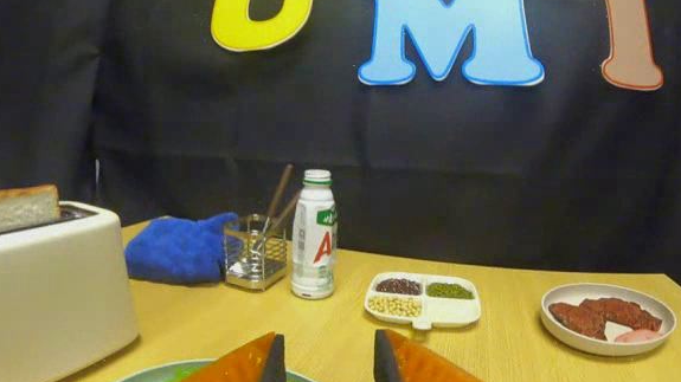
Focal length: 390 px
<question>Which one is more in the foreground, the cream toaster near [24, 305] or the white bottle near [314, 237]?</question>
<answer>The cream toaster.</answer>
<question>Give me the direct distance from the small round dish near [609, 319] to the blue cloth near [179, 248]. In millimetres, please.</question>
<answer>About 608 millimeters.</answer>
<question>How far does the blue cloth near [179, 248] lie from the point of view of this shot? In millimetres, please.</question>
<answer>About 525 millimeters.</answer>
